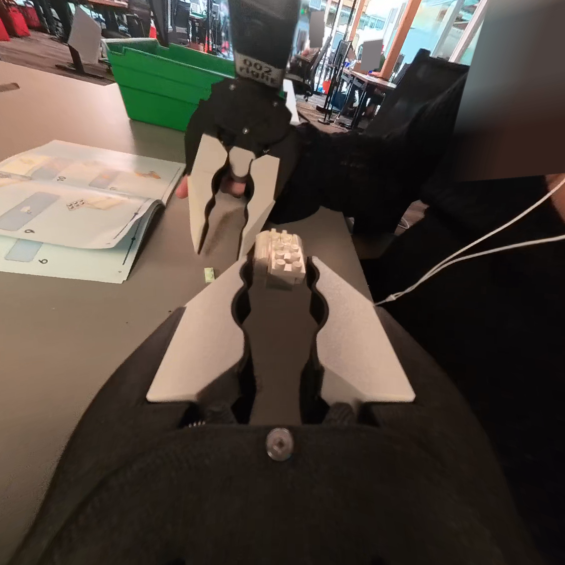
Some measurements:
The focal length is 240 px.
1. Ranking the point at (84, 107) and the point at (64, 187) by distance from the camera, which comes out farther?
The point at (84, 107).
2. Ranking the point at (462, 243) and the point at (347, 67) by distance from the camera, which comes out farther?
The point at (347, 67).
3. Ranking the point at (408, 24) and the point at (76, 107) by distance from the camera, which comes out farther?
The point at (408, 24).
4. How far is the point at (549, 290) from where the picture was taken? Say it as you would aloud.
One hundred fifty-two millimetres.
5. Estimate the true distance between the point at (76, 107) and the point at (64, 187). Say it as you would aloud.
Three hundred forty-six millimetres.
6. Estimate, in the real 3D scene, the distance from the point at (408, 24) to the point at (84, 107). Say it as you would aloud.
Six thousand four hundred fifty-six millimetres.
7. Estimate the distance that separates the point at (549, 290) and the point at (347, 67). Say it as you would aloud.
Five thousand eight hundred sixty-six millimetres.
